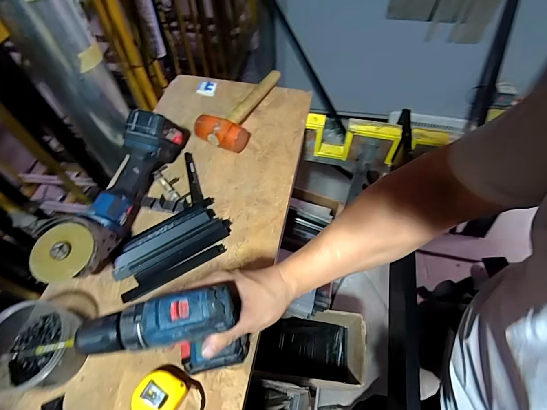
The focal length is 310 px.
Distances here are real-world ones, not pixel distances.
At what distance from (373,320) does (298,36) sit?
4.336ft

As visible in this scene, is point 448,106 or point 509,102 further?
point 448,106

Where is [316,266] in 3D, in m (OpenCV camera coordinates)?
(0.052, 0.074, 0.381)

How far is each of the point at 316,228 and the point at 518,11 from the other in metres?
1.22

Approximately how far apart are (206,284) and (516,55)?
5.704 ft

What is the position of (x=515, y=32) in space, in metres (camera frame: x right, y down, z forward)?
(1.030, -0.734, 1.335)

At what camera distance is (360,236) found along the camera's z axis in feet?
1.24

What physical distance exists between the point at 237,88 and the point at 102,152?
36.7 centimetres

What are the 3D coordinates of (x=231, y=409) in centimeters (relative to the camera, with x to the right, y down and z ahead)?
(-5.9, 28.7, 44.1)

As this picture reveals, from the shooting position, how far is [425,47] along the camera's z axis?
1405 millimetres

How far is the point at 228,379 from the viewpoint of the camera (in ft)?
1.51

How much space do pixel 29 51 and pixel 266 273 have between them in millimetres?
541

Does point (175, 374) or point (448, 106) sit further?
point (448, 106)

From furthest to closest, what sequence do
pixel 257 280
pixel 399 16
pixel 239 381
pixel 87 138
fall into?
pixel 399 16
pixel 87 138
pixel 239 381
pixel 257 280

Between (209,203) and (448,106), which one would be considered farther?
(448,106)

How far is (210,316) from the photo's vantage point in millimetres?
302

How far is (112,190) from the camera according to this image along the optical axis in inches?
22.40

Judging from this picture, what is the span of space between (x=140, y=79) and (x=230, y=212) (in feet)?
2.50

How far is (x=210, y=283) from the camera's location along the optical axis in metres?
0.35

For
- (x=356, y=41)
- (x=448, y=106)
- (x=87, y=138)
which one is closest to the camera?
(x=87, y=138)

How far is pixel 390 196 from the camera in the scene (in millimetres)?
367

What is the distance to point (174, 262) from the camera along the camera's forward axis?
1.836 feet

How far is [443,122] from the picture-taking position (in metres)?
1.70
